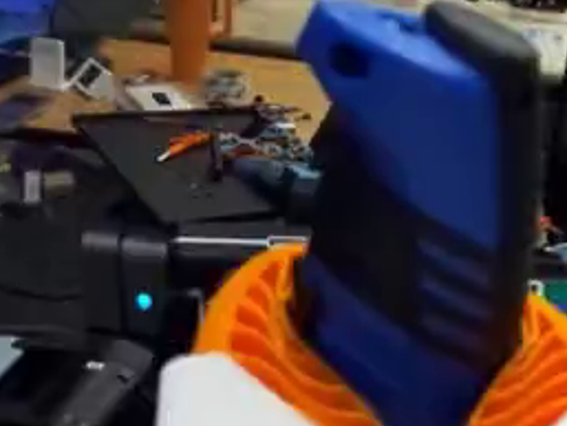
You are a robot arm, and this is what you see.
the spot at pixel (541, 27) observed depth = 2.2 m
farther item, the spot at pixel (199, 199) vs the spot at pixel (234, 14) = the spot at pixel (234, 14)
the spot at pixel (307, 137) distance to camera = 1.5 m
the spot at pixel (201, 27) depth from viewpoint = 1.8 m
the spot at pixel (135, 162) depth estimate = 1.1 m
distance between the spot at pixel (190, 195) and the spot at pixel (307, 137) = 0.5 m
the spot at pixel (190, 195) observed depth = 1.1 m
